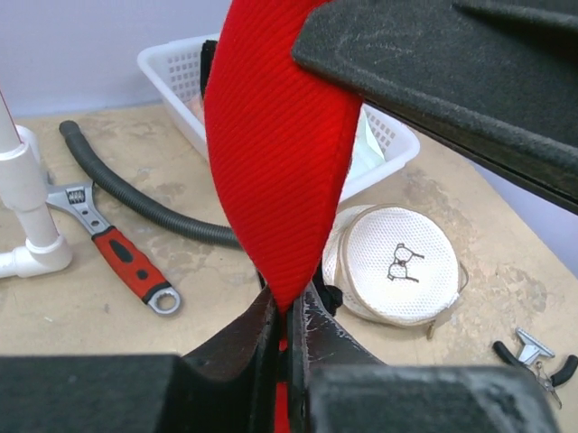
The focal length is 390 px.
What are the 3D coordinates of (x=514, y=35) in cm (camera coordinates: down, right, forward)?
(-3.5, 4.3, 7.2)

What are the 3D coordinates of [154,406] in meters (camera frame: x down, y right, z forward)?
(0.016, -0.011, 0.033)

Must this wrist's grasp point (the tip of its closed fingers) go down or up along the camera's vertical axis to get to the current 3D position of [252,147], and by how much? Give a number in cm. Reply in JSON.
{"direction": "up", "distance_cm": 4.6}

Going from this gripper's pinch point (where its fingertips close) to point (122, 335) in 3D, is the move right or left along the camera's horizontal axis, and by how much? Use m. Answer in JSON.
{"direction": "left", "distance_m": 0.172}

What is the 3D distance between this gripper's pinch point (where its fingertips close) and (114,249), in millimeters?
359

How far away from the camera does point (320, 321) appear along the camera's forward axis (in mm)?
101

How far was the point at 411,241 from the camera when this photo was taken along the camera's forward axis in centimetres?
50.3

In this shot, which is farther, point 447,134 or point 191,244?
point 191,244

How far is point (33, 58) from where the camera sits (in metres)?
0.55

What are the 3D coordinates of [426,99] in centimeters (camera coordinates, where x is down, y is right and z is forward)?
(-2.3, 2.8, 7.6)

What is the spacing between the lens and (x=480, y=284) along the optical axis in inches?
20.81

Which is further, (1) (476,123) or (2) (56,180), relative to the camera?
(2) (56,180)

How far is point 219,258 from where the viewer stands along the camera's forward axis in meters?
0.48

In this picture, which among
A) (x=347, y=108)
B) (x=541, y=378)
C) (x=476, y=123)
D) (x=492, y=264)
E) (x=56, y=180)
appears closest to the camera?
(x=476, y=123)

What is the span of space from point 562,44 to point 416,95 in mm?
27

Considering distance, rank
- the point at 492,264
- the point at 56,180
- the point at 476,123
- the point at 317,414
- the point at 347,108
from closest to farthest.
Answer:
the point at 317,414, the point at 476,123, the point at 347,108, the point at 56,180, the point at 492,264

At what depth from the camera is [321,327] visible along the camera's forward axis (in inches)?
3.81

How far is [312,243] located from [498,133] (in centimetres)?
5.6

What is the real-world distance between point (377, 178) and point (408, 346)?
20.7cm

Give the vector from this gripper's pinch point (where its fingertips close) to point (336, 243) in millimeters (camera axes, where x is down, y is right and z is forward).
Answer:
(7, 60, 343)

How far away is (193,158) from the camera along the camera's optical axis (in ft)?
1.90

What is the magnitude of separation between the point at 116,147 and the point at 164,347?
307mm

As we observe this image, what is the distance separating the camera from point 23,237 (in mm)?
455

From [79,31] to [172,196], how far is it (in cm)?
26.1

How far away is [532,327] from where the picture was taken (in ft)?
1.64

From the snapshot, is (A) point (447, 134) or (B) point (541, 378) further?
(B) point (541, 378)
